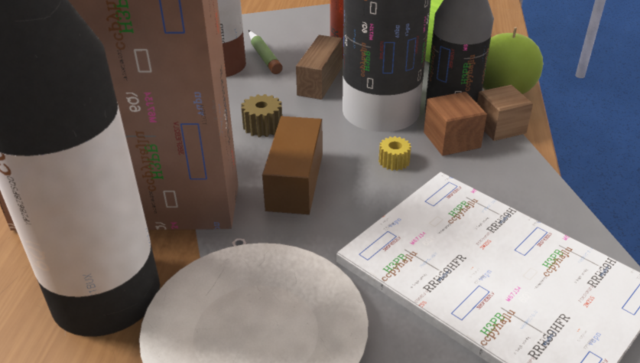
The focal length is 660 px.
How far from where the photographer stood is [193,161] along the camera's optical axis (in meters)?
0.476

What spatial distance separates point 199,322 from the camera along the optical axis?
1.449 feet

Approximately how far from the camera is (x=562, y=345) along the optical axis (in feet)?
1.368

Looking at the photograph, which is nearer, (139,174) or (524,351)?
(524,351)

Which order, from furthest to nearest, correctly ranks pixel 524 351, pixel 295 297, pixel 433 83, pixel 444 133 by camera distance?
pixel 433 83
pixel 444 133
pixel 295 297
pixel 524 351

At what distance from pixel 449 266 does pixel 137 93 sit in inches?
9.76

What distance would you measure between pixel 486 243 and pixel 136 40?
0.285 m

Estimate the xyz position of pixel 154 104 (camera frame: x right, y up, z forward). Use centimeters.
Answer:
(-11.2, 5.2, 44.5)

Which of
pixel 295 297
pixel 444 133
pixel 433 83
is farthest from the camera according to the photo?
pixel 433 83

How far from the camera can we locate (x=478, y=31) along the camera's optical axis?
56.9 centimetres

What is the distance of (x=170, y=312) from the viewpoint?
43.9 cm

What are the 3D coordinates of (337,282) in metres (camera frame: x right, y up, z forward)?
(0.012, -0.070, 0.456)

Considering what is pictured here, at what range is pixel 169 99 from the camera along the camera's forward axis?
1.453 feet

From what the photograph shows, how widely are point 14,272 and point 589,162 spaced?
1526 millimetres

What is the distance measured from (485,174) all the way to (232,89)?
0.277 m

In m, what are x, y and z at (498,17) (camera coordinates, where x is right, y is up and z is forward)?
(0.221, 0.202, 0.813)

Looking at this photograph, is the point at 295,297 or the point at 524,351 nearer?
the point at 524,351

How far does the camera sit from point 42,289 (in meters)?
0.427

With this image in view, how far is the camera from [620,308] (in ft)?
1.444

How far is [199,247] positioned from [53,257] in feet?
0.422

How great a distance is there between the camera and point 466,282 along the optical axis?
0.460 m

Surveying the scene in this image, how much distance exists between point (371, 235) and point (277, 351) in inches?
4.79
